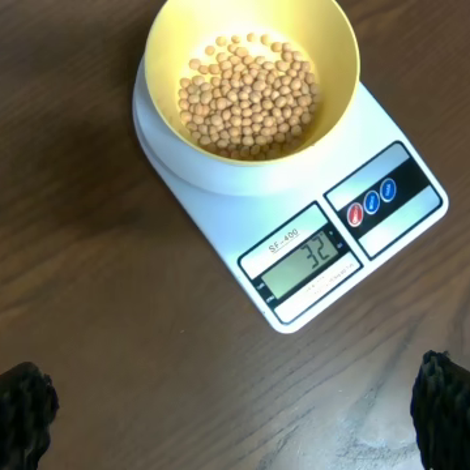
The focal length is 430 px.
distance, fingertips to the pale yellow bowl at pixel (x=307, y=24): 235 millimeters
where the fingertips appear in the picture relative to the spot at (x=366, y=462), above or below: above
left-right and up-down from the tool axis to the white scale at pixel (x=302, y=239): 45 millimeters to the right, 55 millimeters down
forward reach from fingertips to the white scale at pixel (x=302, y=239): 182 millimeters
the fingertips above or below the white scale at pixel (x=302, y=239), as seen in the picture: below
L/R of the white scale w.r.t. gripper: right
